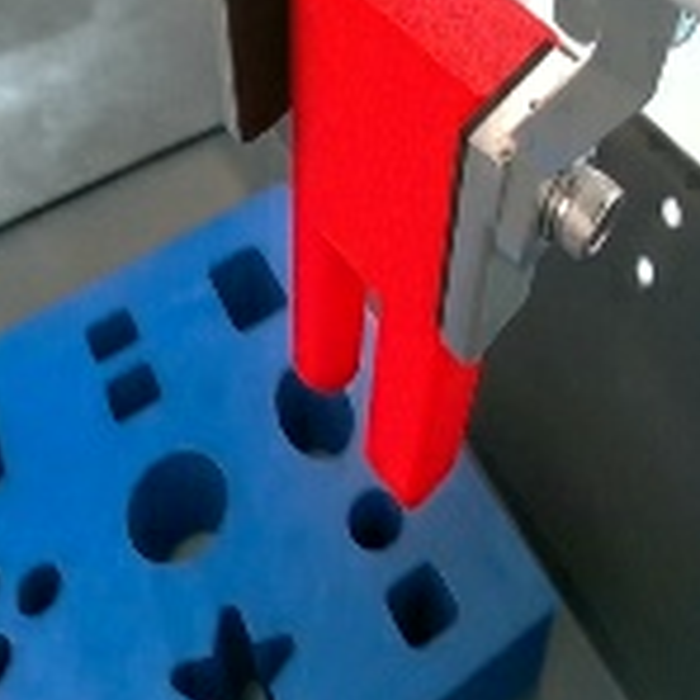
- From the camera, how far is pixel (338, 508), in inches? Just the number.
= 11.8
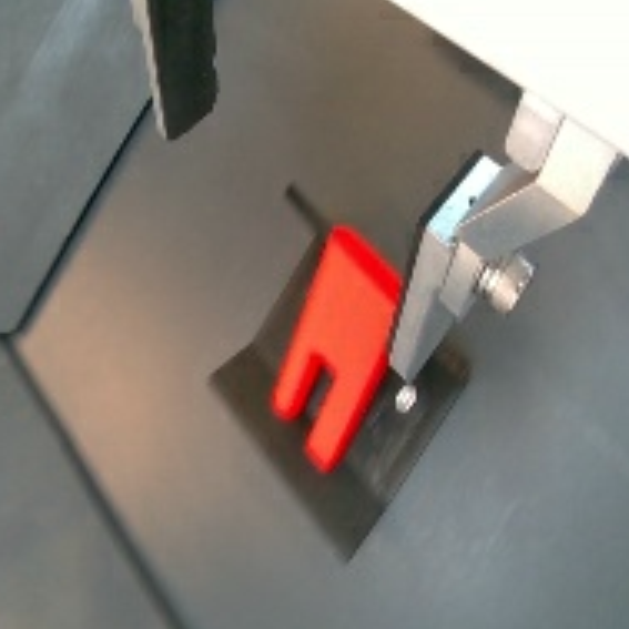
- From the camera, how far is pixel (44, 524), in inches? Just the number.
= 14.0
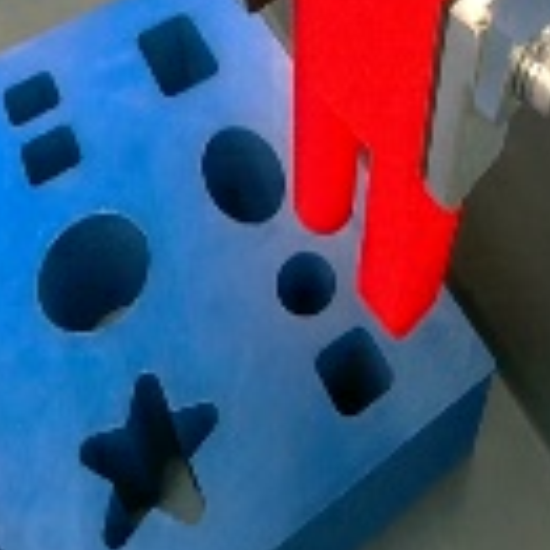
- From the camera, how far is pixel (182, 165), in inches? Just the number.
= 11.1
